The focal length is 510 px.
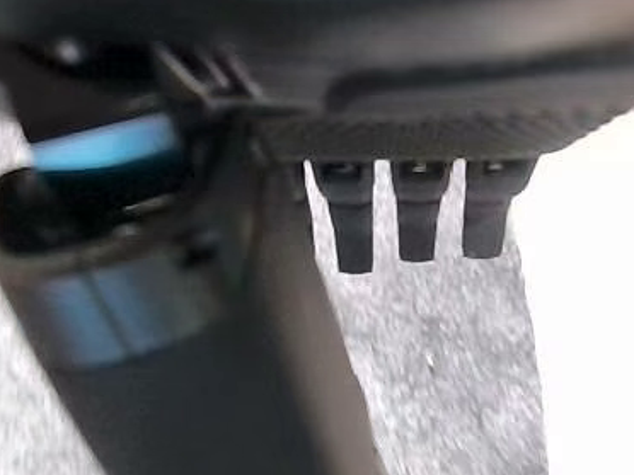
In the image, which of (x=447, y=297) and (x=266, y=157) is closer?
(x=266, y=157)

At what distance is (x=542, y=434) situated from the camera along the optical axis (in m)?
0.525

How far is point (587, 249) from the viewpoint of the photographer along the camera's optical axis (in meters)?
0.609

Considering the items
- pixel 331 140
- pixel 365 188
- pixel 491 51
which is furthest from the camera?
pixel 365 188

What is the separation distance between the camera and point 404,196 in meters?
0.123

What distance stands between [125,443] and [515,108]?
6.2 cm

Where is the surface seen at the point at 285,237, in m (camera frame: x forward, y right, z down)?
(0.067, -0.004, 0.000)

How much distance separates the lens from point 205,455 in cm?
6.5

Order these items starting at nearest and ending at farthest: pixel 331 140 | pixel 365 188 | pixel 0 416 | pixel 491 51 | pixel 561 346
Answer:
1. pixel 491 51
2. pixel 331 140
3. pixel 365 188
4. pixel 0 416
5. pixel 561 346

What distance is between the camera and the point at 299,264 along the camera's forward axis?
0.226ft

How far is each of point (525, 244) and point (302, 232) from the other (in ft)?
1.925

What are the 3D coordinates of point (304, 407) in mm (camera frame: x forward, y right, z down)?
(68, -2, 23)

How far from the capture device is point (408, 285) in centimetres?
56.6

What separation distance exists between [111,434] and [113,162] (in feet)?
0.106

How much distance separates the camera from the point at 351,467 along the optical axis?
75 millimetres

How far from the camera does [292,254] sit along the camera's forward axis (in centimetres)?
6.7

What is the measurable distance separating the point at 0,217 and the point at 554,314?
61.0 cm

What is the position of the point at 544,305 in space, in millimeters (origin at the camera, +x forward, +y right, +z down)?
(577, 268, 79)

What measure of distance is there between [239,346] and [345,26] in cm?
3.6

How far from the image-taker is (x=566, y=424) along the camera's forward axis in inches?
20.92

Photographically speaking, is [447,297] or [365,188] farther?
[447,297]
